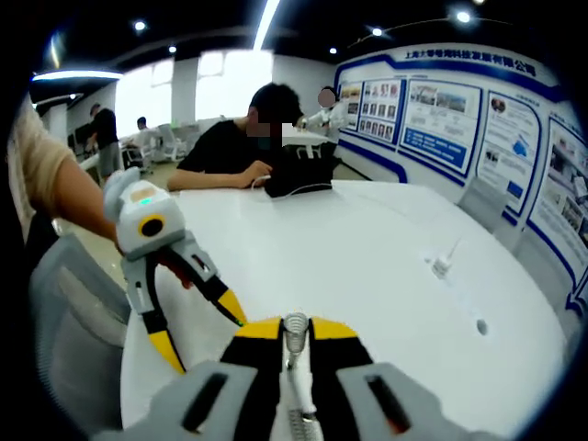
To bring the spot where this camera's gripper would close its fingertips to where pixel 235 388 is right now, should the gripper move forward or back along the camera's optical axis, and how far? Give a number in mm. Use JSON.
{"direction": "back", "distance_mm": 82}

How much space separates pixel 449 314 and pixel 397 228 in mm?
283

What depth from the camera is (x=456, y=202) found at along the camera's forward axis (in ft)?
5.254

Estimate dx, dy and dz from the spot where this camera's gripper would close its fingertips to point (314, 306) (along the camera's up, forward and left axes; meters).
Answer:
(-0.055, 0.142, -0.022)

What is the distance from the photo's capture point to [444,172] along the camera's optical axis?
5.540 feet

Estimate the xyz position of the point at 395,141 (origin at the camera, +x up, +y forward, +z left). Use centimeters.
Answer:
(124.9, 238.0, -144.8)

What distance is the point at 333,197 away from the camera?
1.951 ft

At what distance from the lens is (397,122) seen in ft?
7.325

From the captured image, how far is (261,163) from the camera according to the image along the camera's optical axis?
0.594 m

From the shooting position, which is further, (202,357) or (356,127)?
(356,127)

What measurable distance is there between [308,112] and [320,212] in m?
4.372

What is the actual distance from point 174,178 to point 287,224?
46.1 cm

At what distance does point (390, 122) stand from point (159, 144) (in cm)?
450.5

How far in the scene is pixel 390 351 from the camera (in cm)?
20.2

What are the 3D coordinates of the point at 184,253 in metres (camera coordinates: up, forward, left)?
(-0.028, 0.184, 0.123)

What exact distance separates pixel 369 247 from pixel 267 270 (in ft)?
0.731

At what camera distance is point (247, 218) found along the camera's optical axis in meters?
0.455

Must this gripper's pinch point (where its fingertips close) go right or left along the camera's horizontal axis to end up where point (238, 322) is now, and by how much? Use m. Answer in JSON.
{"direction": "left", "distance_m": 0.064}

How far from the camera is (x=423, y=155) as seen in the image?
6.398ft

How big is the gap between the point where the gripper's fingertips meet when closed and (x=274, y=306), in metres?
0.152

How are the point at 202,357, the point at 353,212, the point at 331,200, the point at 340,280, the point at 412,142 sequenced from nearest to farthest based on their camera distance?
the point at 202,357
the point at 340,280
the point at 353,212
the point at 331,200
the point at 412,142

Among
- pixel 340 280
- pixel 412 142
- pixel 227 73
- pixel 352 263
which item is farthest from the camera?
pixel 227 73

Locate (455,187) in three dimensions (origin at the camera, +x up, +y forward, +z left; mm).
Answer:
(434, 1581, -1756)

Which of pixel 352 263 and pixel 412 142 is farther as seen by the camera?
pixel 412 142

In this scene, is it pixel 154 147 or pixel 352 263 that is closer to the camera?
pixel 352 263

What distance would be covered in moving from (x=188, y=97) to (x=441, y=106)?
464.4cm

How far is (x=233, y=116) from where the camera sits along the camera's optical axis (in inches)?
143.52
